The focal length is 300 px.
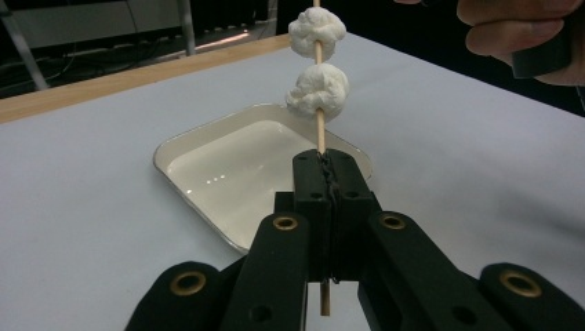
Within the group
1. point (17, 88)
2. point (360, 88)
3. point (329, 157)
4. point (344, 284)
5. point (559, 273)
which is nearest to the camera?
point (329, 157)

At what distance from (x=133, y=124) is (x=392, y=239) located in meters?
0.309

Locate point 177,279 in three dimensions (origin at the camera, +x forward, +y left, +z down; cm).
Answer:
(5.8, 2.2, 2.2)

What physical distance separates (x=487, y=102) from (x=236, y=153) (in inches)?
14.49

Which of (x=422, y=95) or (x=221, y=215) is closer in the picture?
(x=221, y=215)

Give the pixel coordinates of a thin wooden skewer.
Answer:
[319, 130]

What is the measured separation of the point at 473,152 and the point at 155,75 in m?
0.431

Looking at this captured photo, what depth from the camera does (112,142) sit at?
28.3 cm

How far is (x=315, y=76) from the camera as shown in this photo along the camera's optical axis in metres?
0.154

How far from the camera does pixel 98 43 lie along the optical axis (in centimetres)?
167.8

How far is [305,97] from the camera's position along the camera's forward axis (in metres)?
0.160

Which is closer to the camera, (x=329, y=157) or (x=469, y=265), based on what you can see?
(x=329, y=157)

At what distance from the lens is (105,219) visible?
21.7 centimetres

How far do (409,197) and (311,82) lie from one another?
16.0 cm

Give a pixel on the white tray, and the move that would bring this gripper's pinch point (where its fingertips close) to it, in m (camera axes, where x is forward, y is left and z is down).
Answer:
(181,149), offset (0.159, 0.110, -0.021)

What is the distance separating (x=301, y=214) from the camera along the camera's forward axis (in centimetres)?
7.9

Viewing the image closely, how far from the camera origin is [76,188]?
0.237 m

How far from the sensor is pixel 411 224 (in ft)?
0.239

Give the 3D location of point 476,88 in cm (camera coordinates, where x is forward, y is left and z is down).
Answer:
(45.4, -28.4, -11.7)
